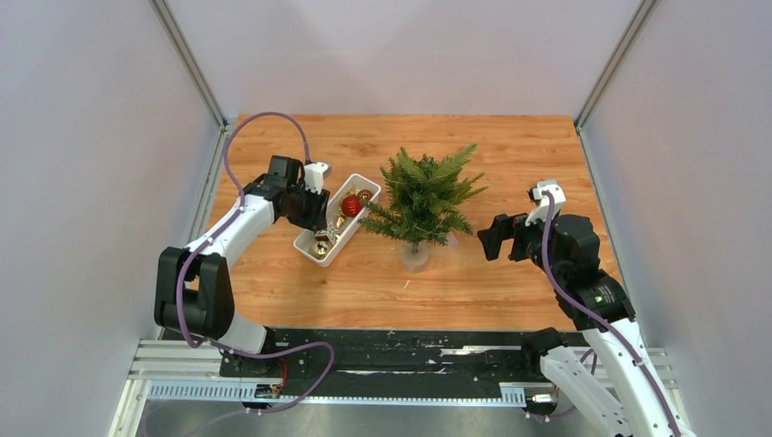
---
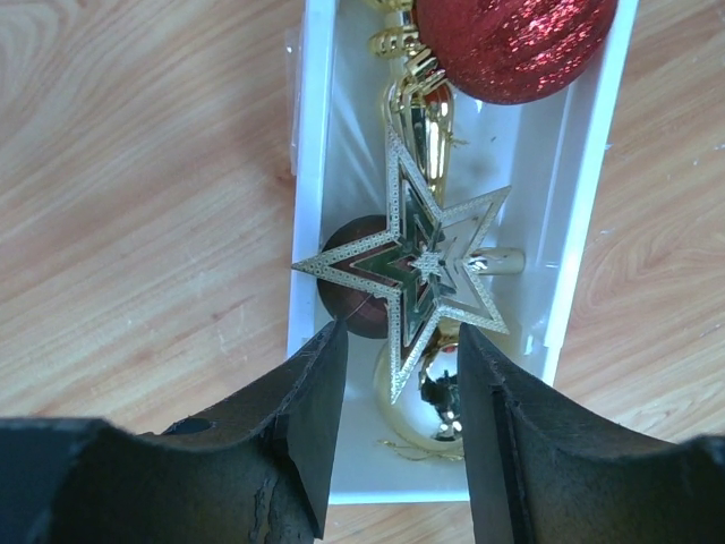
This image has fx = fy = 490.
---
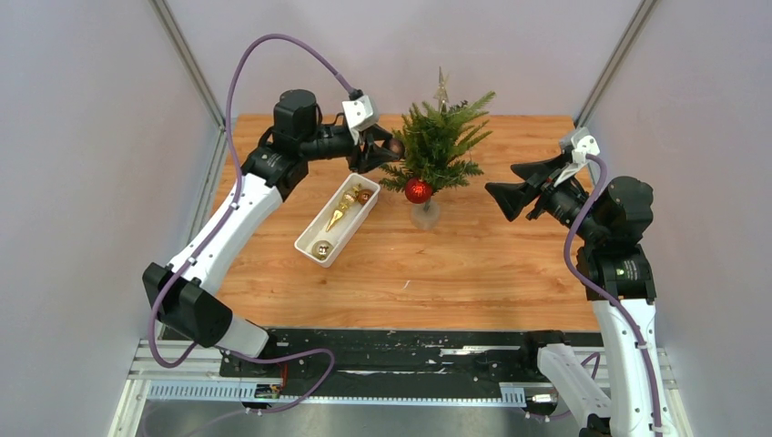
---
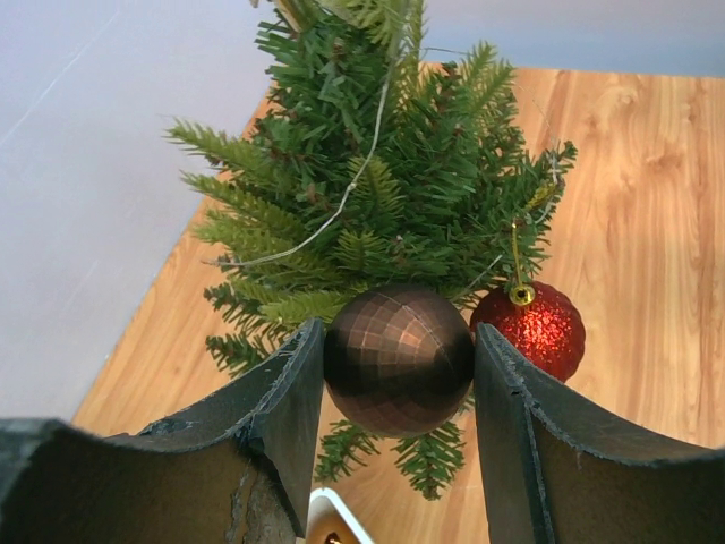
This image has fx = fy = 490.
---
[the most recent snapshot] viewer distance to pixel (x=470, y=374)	139 mm
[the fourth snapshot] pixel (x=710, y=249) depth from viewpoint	494 mm
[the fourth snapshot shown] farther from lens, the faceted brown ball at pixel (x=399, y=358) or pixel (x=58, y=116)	pixel (x=58, y=116)
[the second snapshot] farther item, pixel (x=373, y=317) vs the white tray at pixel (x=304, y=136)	pixel (x=373, y=317)
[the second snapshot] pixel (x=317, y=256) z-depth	154 mm
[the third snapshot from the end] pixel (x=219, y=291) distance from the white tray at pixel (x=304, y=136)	101 mm
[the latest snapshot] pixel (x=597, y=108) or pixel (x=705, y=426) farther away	pixel (x=597, y=108)
